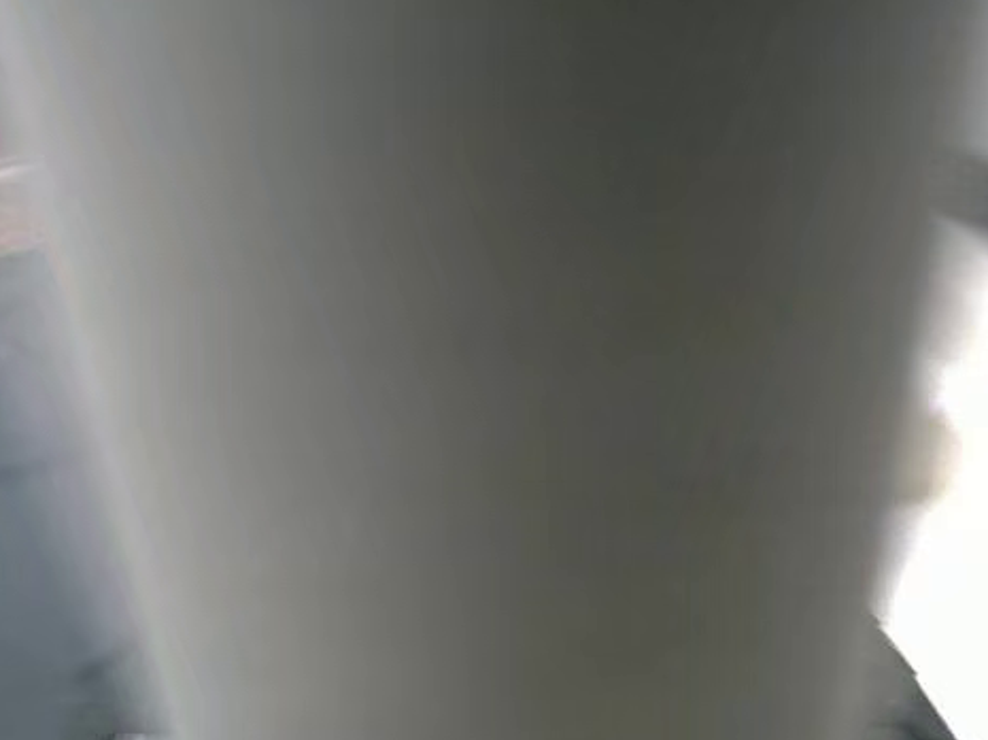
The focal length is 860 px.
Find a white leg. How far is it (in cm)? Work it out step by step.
Position in the image: (491, 394)
Opposite edges: (94, 393), (904, 393)
Apparent span = 904 - 94 = 810 px
Real span ≈ 4.6 cm
Distance from the camera = focal length * real span / apparent span = 860 * 4.6 / 810 = 4.9 cm
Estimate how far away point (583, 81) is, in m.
0.040
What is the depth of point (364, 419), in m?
0.046
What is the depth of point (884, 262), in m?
0.043
